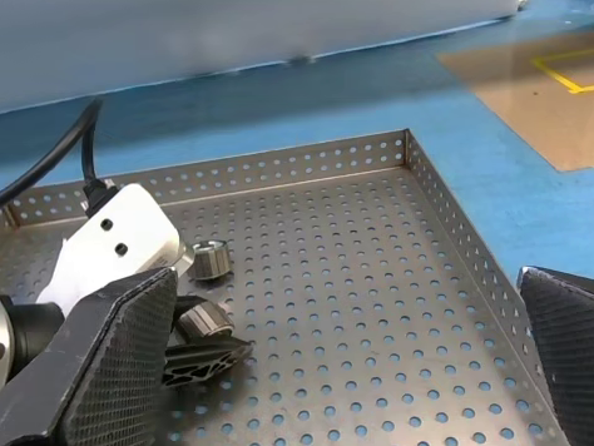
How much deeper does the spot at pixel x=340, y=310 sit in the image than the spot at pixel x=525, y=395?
7.1 centimeters

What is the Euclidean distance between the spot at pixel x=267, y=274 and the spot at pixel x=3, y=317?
20.1 centimeters

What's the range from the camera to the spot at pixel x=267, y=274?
37.5 centimeters

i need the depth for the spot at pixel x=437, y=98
59.7 centimeters

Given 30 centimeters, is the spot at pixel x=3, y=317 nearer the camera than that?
yes

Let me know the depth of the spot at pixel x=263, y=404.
28.0 centimeters

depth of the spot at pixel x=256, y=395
28.5 centimeters

